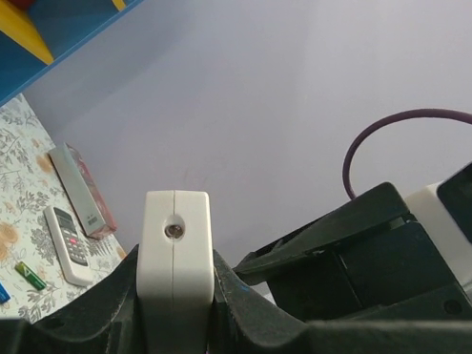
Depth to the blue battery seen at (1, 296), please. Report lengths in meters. Roughly 0.386 m
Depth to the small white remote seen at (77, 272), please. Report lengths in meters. Roughly 0.538 m
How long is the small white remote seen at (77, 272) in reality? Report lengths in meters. Roughly 0.131 m
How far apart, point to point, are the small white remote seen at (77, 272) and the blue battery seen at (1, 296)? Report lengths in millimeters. Roughly 156 mm
